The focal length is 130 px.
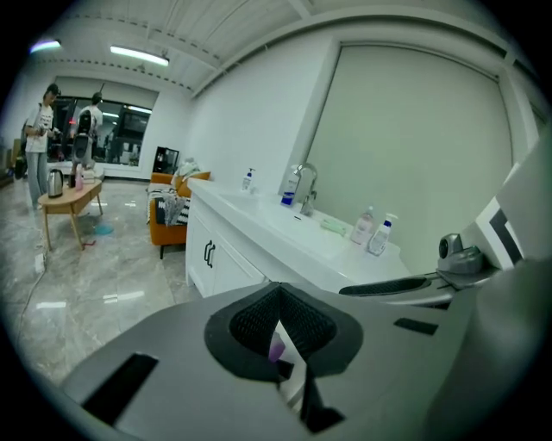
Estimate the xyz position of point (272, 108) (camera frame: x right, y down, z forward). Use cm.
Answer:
(-5.0, -94.0, 90.9)

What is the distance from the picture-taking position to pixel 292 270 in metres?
0.286

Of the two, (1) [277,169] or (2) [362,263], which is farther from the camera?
(1) [277,169]

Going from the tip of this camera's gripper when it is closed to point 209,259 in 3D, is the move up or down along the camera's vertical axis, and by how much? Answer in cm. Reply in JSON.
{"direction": "down", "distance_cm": 12.7}

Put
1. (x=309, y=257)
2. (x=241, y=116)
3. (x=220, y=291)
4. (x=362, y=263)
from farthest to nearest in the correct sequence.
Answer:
1. (x=241, y=116)
2. (x=220, y=291)
3. (x=362, y=263)
4. (x=309, y=257)

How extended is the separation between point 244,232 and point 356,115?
105.5 cm

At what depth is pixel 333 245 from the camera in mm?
502

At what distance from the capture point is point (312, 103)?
29.55 inches

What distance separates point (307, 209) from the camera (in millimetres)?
671

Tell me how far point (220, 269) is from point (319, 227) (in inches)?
18.41

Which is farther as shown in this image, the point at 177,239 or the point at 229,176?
the point at 229,176

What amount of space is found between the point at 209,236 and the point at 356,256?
0.573 metres

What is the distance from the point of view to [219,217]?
1.523 ft

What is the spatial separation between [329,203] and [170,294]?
1.280m

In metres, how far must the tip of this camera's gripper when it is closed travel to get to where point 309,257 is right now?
0.125

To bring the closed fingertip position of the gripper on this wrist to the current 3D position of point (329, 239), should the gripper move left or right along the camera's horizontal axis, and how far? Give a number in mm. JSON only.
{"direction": "right", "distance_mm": 215}

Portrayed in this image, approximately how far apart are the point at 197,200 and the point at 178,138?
145.21 inches

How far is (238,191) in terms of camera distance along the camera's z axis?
0.780m

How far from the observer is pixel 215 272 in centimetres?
51.3

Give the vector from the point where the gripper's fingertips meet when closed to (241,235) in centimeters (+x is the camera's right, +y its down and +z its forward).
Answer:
(-11.8, -0.2, 27.8)

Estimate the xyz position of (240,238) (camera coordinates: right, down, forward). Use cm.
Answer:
(-11.8, 6.1, 39.5)

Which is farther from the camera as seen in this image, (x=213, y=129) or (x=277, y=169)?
(x=213, y=129)

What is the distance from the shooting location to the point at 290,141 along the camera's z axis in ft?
2.676

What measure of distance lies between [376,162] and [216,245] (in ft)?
3.220

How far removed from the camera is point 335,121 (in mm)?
781

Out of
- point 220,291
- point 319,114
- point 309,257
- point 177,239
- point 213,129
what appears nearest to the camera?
point 309,257

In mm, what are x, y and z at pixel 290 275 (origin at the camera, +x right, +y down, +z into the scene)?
(29, 133, 290)
